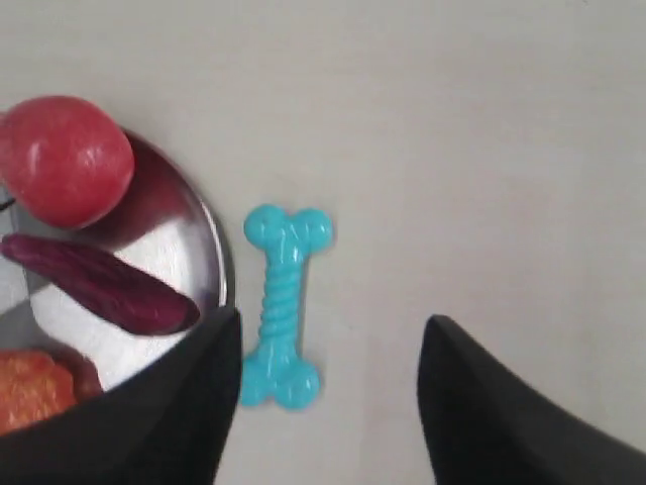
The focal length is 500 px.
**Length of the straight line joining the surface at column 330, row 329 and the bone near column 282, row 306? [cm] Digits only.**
4.1

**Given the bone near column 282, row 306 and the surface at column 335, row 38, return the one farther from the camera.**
surface at column 335, row 38

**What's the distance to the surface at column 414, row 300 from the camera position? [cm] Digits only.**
34.2

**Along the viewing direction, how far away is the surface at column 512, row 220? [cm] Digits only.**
35.8

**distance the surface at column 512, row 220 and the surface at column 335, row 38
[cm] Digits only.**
18.9

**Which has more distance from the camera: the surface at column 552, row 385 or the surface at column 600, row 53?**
surface at column 600, row 53

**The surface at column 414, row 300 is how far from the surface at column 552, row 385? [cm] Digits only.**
10.6

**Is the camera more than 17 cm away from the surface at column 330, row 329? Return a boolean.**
True

